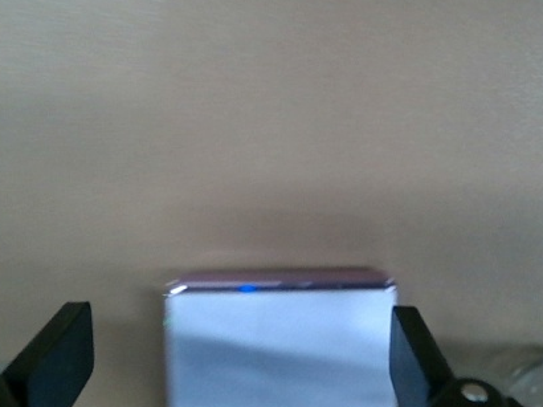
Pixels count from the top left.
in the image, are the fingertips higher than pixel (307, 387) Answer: Yes
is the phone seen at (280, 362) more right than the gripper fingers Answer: Yes
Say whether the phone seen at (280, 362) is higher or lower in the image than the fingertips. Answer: Lower
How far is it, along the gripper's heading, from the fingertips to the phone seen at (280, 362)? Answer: 1.0 cm
